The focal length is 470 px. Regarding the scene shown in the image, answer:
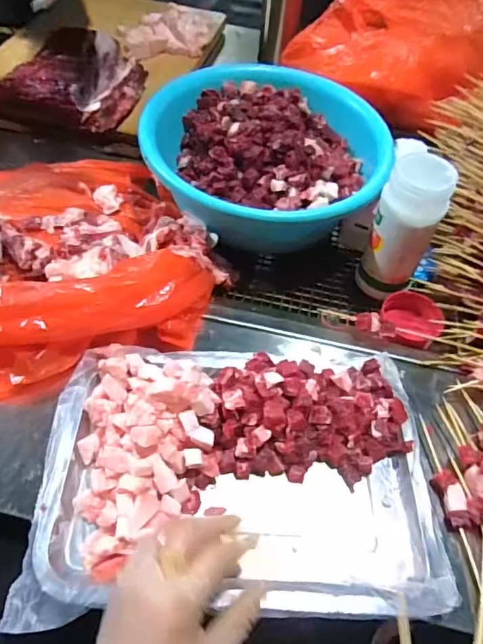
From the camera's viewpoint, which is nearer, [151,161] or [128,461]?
[128,461]

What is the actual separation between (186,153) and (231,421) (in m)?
0.380

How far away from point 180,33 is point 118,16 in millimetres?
143

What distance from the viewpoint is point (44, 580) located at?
33.9cm

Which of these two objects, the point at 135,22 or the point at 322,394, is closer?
the point at 322,394

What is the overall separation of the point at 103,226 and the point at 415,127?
431 mm

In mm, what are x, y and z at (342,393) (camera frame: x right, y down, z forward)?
(94, 66, 440)

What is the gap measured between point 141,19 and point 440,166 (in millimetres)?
608

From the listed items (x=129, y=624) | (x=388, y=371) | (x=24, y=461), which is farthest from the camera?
(x=388, y=371)

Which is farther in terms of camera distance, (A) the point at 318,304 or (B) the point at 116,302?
(A) the point at 318,304

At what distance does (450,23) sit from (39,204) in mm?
569

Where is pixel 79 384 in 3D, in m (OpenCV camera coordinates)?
(-0.146, 0.056, 0.427)

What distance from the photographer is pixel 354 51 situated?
64.7 cm

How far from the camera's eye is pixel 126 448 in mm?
386

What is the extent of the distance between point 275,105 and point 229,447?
0.396 metres

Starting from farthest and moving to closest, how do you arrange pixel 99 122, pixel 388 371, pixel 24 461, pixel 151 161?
pixel 99 122, pixel 151 161, pixel 388 371, pixel 24 461

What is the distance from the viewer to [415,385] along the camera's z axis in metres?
0.471

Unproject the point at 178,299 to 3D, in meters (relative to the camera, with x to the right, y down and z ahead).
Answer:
(-0.061, -0.022, 0.465)

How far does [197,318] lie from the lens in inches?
19.48

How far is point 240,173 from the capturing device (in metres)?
0.560

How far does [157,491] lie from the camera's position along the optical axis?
38.0 centimetres

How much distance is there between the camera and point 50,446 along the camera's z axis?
404 mm

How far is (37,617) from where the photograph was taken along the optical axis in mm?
337
